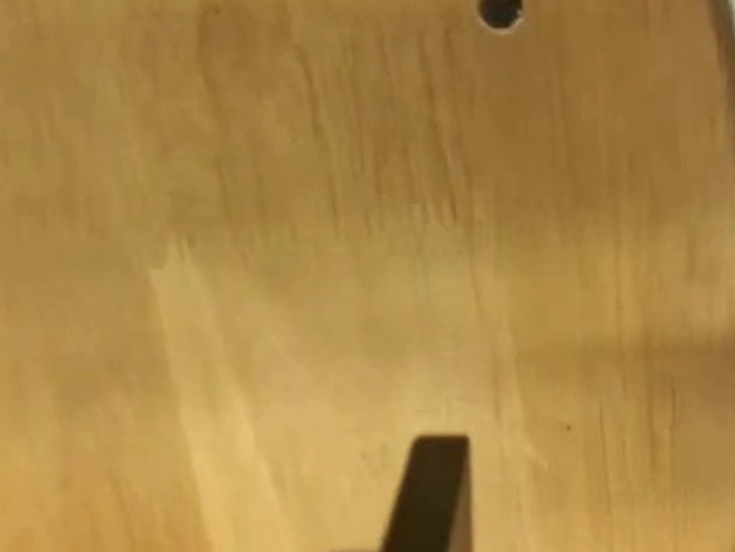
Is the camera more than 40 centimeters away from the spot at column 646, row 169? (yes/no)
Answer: no
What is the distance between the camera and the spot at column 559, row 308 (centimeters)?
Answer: about 26.0 centimeters
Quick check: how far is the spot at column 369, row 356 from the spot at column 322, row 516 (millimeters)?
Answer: about 40 millimeters
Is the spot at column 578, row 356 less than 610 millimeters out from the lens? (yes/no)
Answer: yes
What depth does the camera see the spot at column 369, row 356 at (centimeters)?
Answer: about 27.1 centimeters
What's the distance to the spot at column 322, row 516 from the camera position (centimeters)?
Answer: about 28.0 centimeters
